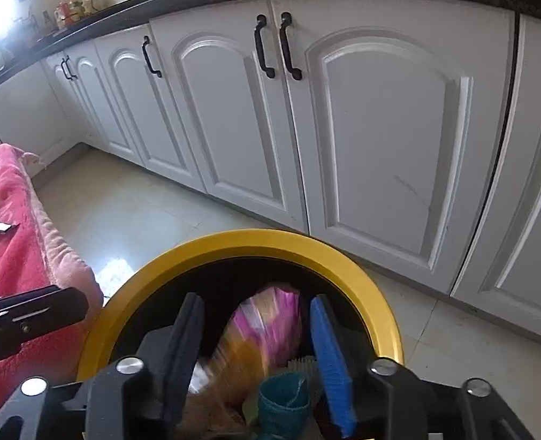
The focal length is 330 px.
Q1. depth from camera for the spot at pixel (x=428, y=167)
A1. 19.8 in.

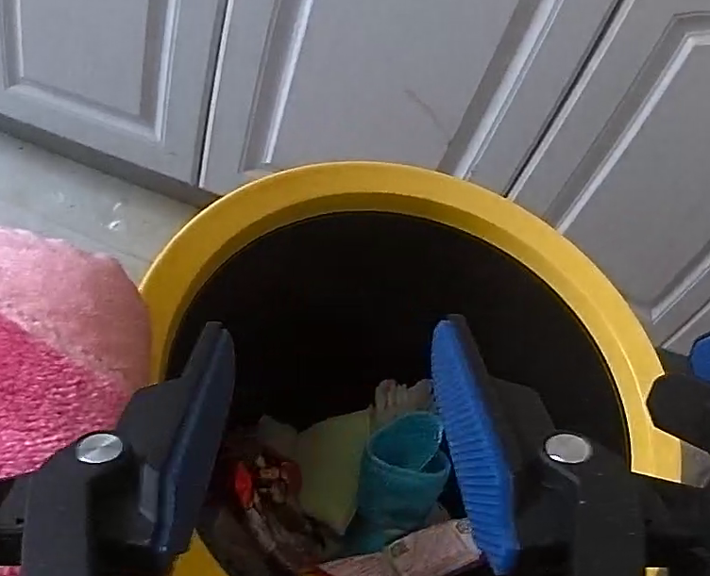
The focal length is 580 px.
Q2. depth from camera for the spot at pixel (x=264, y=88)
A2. 25.9 in.

